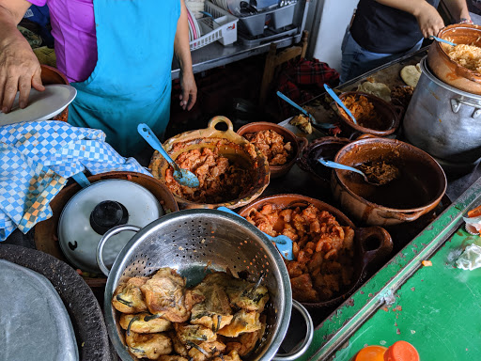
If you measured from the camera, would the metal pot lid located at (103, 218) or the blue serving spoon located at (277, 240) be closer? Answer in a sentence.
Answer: Looking at the metal pot lid located at (103, 218) and the blue serving spoon located at (277, 240), the camera sits closer to the metal pot lid.
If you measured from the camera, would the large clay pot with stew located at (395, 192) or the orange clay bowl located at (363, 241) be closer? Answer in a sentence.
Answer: Looking at the large clay pot with stew located at (395, 192) and the orange clay bowl located at (363, 241), the camera sits closer to the orange clay bowl.
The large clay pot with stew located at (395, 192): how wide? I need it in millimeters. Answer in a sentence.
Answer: The breadth of the large clay pot with stew located at (395, 192) is about 295 mm.
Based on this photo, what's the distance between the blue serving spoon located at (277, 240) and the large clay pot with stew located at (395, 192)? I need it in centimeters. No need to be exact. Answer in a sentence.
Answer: The blue serving spoon located at (277, 240) and the large clay pot with stew located at (395, 192) sit about 38 cm from each other.
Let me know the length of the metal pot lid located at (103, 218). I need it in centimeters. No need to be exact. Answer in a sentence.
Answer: The estimated length of the metal pot lid located at (103, 218) is 20 cm.
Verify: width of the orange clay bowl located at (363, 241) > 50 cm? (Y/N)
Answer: N
